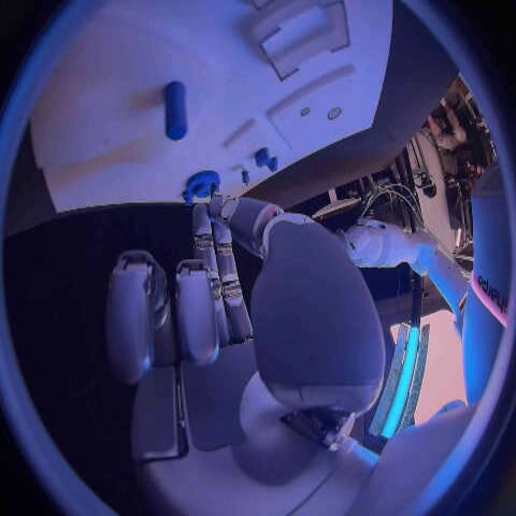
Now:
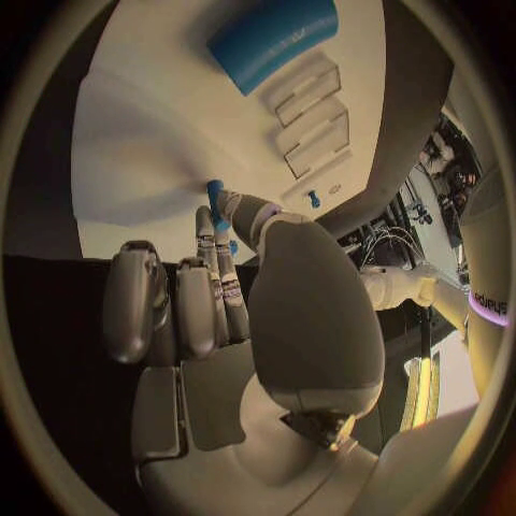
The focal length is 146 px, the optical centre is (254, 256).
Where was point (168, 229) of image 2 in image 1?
[135, 156]
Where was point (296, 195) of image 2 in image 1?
[285, 110]
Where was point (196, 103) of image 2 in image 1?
out of view
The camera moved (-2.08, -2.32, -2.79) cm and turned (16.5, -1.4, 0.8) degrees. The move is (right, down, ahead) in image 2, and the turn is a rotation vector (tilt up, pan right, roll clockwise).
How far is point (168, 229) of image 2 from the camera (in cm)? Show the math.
Same point in image 1: (135, 156)
Lens distortion: too large to triangulate
Depth: about 16.7 cm
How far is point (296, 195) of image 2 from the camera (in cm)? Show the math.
Same point in image 1: (285, 110)
Lens distortion: too large to triangulate
Depth: about 19.7 cm
